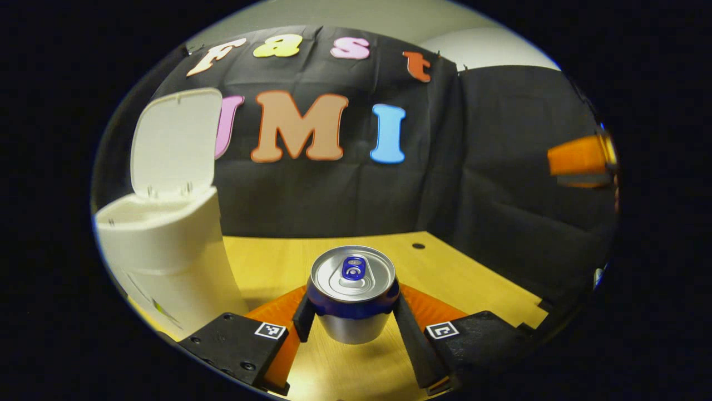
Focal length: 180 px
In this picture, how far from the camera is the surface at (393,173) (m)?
0.730 m

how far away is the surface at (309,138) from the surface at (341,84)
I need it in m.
0.286 m

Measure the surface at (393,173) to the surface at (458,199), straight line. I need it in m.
0.368 m

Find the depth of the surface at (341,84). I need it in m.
0.535 m

